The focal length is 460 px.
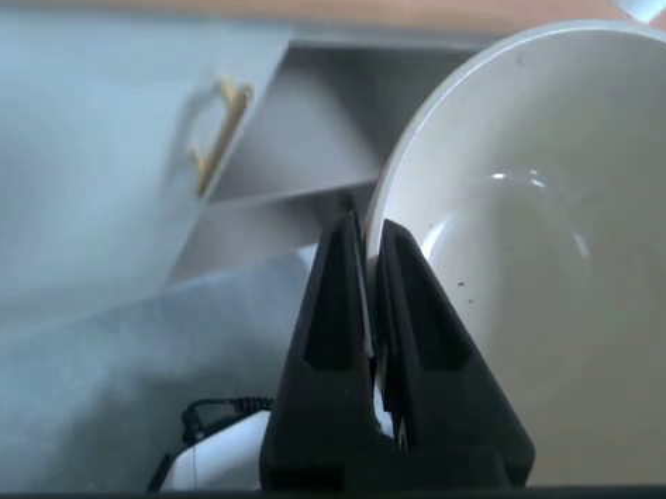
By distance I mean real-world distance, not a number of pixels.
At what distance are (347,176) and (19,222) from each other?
44.4 cm

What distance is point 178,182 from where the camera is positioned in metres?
0.461

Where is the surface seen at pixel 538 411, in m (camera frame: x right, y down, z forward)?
(0.072, 0.056, 0.158)

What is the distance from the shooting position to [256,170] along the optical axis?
2.088 feet

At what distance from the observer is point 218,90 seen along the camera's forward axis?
1.136 feet

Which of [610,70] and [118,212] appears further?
[118,212]

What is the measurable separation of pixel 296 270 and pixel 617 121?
95.3cm

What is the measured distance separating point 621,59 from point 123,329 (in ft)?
2.906

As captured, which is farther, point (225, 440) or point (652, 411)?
point (225, 440)

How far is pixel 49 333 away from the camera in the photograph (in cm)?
79.0

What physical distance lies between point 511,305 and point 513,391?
0.031 metres

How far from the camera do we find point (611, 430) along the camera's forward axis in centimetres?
14.7

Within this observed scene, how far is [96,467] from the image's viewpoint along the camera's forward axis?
2.492ft

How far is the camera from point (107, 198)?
1.415ft

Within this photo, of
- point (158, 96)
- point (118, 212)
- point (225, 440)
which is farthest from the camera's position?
point (225, 440)

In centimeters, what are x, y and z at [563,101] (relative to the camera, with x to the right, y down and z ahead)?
(7.4, -4.8, 14.7)

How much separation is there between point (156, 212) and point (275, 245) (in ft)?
1.438

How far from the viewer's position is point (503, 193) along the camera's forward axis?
0.554 feet

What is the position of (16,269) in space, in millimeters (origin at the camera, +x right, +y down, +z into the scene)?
(-340, 21, 486)

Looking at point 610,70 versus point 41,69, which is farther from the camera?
point 41,69

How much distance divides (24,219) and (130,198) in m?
0.091

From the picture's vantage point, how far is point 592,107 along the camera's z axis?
14.9 centimetres

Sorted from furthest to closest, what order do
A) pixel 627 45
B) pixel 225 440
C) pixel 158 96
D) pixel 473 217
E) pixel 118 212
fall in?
1. pixel 225 440
2. pixel 118 212
3. pixel 158 96
4. pixel 473 217
5. pixel 627 45
